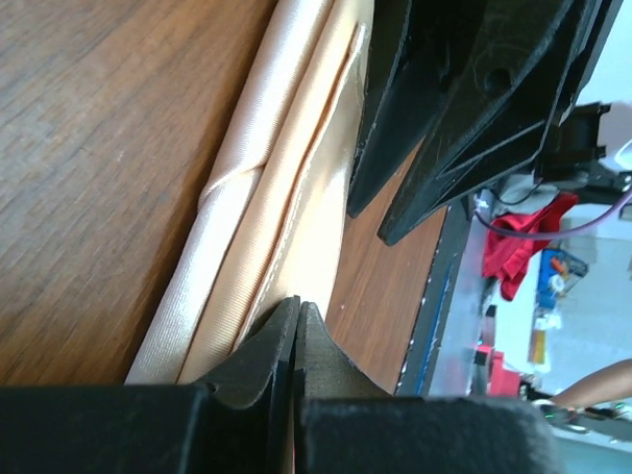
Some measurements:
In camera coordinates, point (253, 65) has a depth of five inches.
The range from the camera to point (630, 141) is sixteen inches.
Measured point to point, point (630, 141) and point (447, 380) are fourteen inches apart.
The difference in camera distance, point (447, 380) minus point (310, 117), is seventeen inches.
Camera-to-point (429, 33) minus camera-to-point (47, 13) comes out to three inches.
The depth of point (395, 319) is twelve inches.
